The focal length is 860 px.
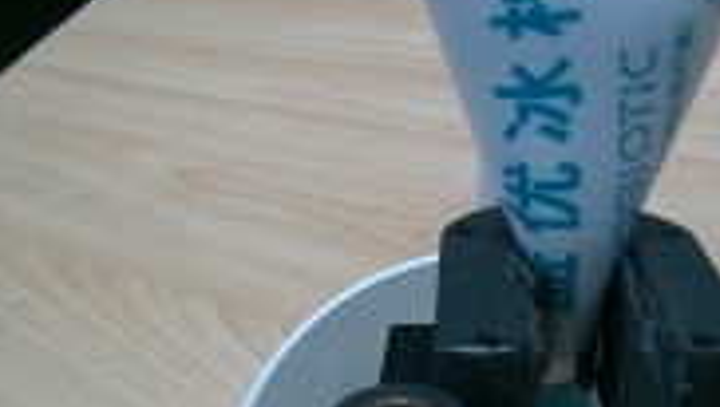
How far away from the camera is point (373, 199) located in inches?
12.94

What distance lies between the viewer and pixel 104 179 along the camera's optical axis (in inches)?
15.27

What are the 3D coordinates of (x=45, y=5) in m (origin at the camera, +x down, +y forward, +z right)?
(-0.326, 1.517, -0.510)

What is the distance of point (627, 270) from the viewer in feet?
0.289

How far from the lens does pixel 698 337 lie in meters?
0.074

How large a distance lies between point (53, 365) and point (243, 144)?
118mm

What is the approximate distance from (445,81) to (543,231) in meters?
0.291

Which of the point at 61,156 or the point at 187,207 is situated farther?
the point at 61,156

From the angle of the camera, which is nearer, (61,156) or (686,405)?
(686,405)

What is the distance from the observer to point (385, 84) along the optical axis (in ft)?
1.248

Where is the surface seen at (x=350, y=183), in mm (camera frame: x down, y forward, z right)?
(-8, 339, -2)

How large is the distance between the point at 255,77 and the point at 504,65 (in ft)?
1.152

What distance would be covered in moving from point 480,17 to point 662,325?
33 millimetres

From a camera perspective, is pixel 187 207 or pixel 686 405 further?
pixel 187 207

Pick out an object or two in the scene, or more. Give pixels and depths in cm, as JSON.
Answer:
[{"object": "cup", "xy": [298, 385], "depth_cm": 16.0}]

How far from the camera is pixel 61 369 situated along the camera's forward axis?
1.027 feet

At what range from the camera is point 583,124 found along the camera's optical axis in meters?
0.074

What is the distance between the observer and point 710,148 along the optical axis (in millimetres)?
295
